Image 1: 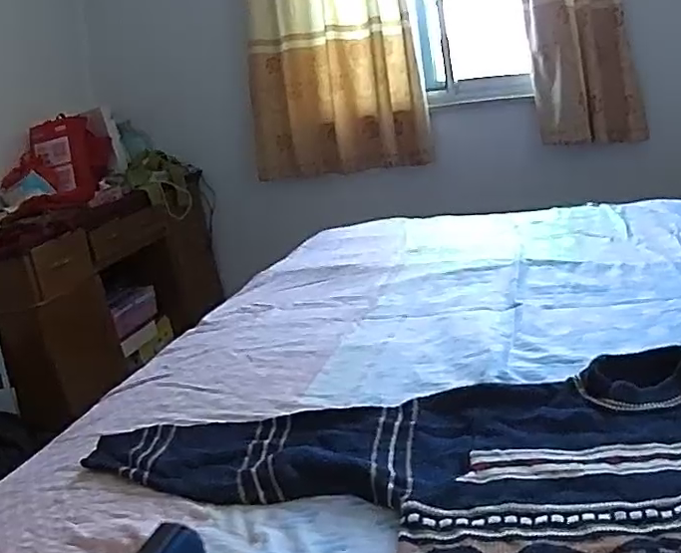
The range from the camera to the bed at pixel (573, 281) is 0.93 metres.
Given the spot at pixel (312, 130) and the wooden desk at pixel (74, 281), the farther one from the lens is the spot at pixel (312, 130).
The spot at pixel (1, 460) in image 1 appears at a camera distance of 1.55 metres.
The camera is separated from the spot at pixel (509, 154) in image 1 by 2.23 metres.
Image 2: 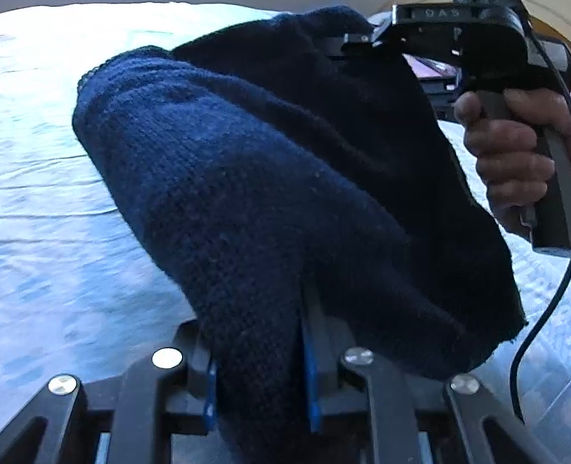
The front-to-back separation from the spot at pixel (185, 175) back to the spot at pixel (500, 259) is 0.09 metres.
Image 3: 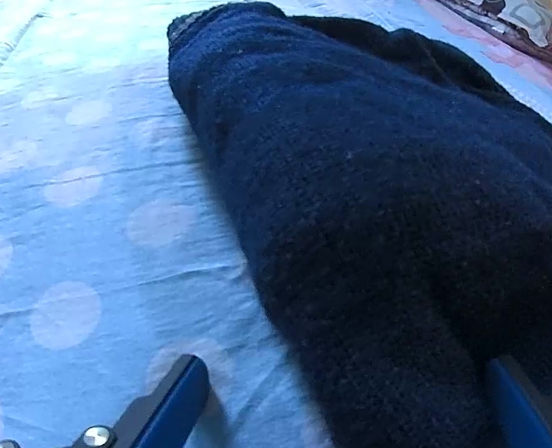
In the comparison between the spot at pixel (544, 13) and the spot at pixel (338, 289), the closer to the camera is the spot at pixel (338, 289).
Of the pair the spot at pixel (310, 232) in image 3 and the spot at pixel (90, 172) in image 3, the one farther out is the spot at pixel (90, 172) in image 3.
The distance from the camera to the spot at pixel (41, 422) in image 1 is 1.82 metres.
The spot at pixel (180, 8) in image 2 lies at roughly 0.99 metres from the camera.
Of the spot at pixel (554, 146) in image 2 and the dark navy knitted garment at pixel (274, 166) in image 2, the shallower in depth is the dark navy knitted garment at pixel (274, 166) in image 2.
